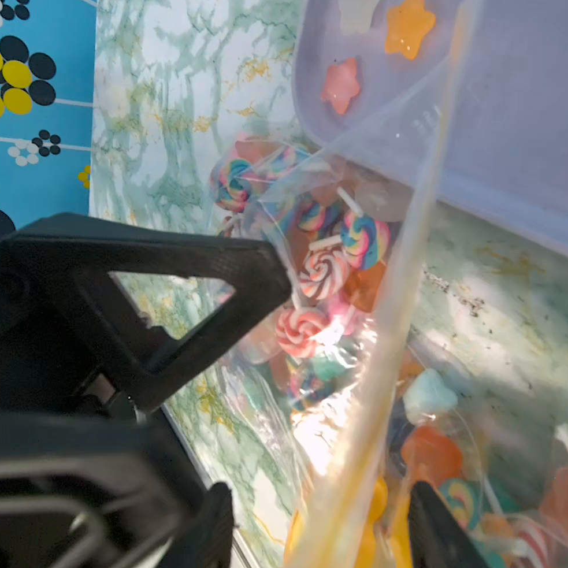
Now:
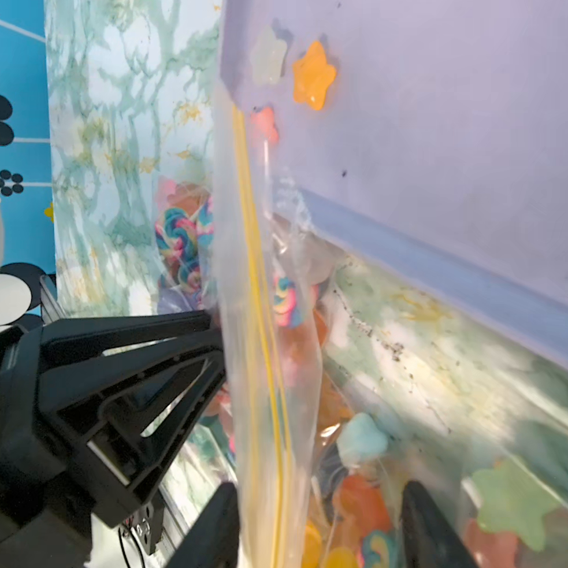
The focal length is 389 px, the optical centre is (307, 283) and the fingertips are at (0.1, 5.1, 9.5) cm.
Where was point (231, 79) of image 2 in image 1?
[314, 30]
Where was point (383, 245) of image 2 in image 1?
[475, 195]
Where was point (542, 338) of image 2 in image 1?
out of view
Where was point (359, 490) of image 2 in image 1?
[434, 438]
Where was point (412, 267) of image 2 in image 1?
[509, 214]
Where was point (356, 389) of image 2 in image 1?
[425, 345]
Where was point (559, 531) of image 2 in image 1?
out of view
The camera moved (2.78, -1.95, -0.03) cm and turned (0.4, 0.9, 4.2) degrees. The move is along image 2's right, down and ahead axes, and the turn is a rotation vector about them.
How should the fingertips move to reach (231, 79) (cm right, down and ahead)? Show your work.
Match in image 1: (314, 30)
Lens distortion: small
Corrected for the turn = (314, 30) rotated by (-0.4, -0.9, -4.2) degrees = (290, 34)
Parallax in x = 290 - 231 = 59 px
Pixels from centre = 290 - 307 = -17 px
Depth = (focal length * move right - pixels from centre * move ahead) / parallax = (389 * 2.78 - (-17) * (-0.03)) / 59 = (1081.42 - 0.51) / 59 = 1080.91 / 59 = 18.3 cm
Right of the camera ~ -3.6 cm
Down from the camera ~ -9.0 cm
From the fingertips = (right, down, depth) - fingertips = (-3.6, -9.0, 18.3) - (0.1, 5.1, 9.5) = (-3.7, -14.1, 8.8) cm
Between the fingers? no
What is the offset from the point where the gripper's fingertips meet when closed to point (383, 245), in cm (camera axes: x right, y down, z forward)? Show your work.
Match in image 1: (475, 195)
Lens distortion: small
Corrected for the turn = (475, 195) rotated by (-0.4, -0.9, -4.2) degrees = (461, 187)
Parallax in x = 461 - 383 = 78 px
Pixels from centre = 461 - 307 = 154 px
Depth = (focal length * move right - pixels from centre * move ahead) / parallax = (389 * 2.78 - 154 * (-0.03)) / 78 = (1081.42 - (-4.62)) / 78 = 1086.04 / 78 = 13.9 cm
Right of the camera = (x - centre x) * depth / focal length = (383 - 307) * 13.9 / 389 = 2.7 cm
Down from the camera = (y - centre y) * depth / focal length = (245 - 283) * 13.9 / 389 = -1.4 cm
From the fingertips = (right, down, depth) - fingertips = (2.7, -1.4, 13.9) - (0.1, 5.1, 9.5) = (2.6, -6.5, 4.4) cm
Between the fingers? no
